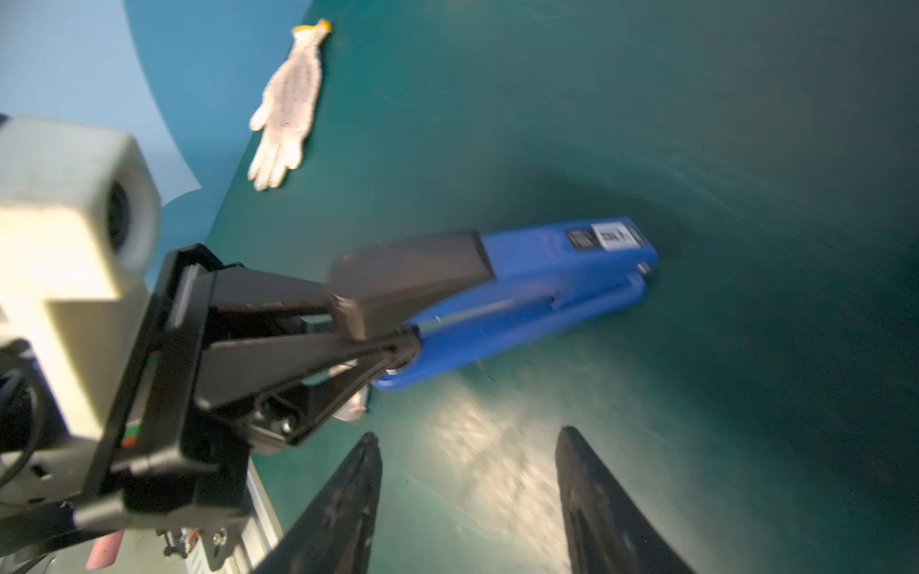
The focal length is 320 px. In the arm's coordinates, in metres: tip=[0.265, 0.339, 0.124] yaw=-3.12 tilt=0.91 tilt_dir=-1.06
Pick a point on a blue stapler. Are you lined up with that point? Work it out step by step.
Blue stapler: pixel (537, 278)
Going straight down, the gripper lands at: (559, 408)
Gap right in the picture: about 0.016 m, after correcting for the viewing angle (in raw pixels, the point is left of the landing spot)
Gap up in the picture: about 0.055 m
Picture right, in the arm's axes = (cos(yaw), sin(yaw)) = (cos(-3.12), sin(-3.12)) = (-1.000, -0.022)
Picture up, in the arm's axes = (-sin(yaw), cos(yaw)) = (0.022, -1.000)
Move = gap right * picture right + gap up * picture up = 0.016 * (-1.000, -0.022) + 0.055 * (0.022, -1.000) = (-0.015, -0.055) m
Goal = tip + move = (0.265, 0.339) + (-0.015, -0.055) = (0.250, 0.284) m
Length of the move = sqrt((-0.015)^2 + (-0.055)^2) = 0.057 m
Lined up (within 0.02 m)? 0.057 >= 0.02, so no
